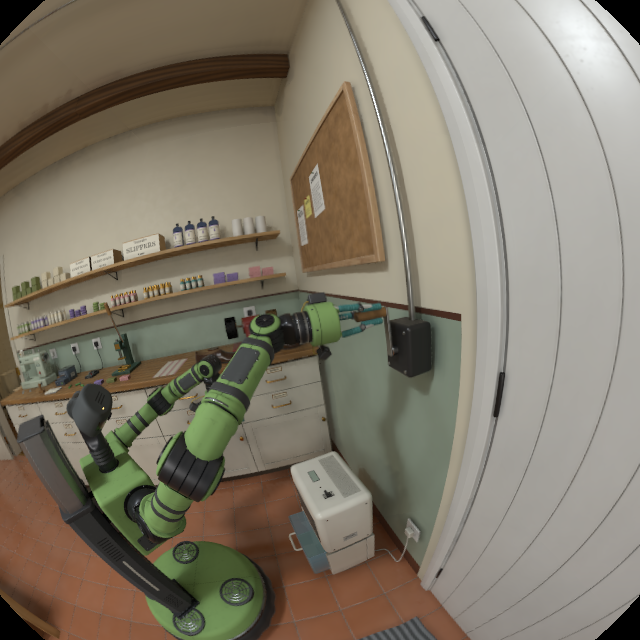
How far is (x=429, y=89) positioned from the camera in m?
0.326

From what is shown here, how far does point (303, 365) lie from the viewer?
1432 mm

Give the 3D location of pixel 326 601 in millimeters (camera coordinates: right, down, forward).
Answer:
(28, 1209, 605)

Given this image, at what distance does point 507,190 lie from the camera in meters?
0.278

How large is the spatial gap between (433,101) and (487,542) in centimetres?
98.9

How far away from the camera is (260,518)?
3.743 ft

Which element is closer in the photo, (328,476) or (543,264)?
(543,264)

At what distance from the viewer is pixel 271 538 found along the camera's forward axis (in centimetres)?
99.5

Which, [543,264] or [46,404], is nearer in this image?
[543,264]

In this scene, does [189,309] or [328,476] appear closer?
[328,476]

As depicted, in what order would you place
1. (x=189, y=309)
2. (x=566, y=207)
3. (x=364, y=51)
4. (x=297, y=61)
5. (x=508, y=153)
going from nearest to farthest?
(x=566, y=207)
(x=508, y=153)
(x=364, y=51)
(x=297, y=61)
(x=189, y=309)

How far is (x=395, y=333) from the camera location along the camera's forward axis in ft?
1.811

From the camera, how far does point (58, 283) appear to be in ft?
3.636

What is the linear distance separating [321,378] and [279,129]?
182.6 centimetres

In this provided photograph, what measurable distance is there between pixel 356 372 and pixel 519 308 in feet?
2.564

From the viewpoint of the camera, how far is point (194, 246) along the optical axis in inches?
55.45

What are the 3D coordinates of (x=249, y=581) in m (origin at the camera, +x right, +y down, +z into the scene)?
(-0.273, 1.013, 0.582)

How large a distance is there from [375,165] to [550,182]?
48.5 cm

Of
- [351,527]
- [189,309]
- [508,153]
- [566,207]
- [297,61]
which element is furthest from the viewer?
[189,309]

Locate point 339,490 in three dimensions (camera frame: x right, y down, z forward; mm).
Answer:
(69, 607, 764)

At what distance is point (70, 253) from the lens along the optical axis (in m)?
1.267

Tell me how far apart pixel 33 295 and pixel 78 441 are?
1.146 metres

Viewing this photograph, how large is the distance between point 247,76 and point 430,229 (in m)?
1.577
